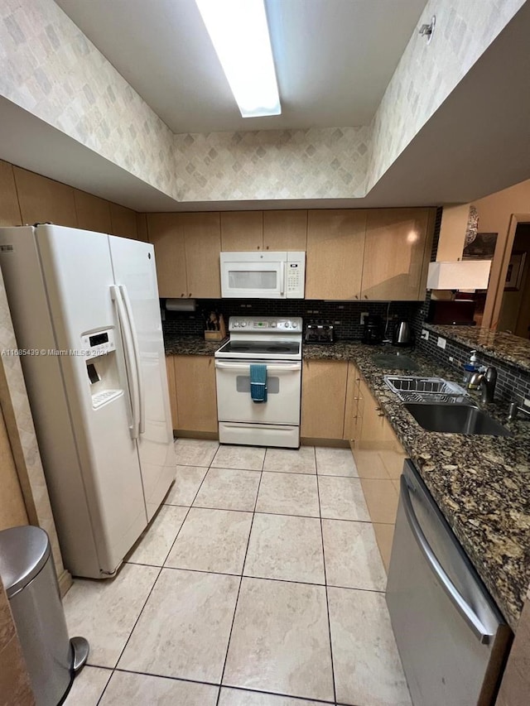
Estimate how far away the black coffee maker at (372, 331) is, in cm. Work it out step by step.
Edge pixels: (373, 314), (372, 345)
True span: about 29.6 cm
Span in the image = sqrt((373 - 372)^2 + (345 - 314)^2) = 31 px
Focal length: about 300 px
Distance from the camera = focal length * true span / span in the image = 300 * 29.6 / 31 = 286.5 cm
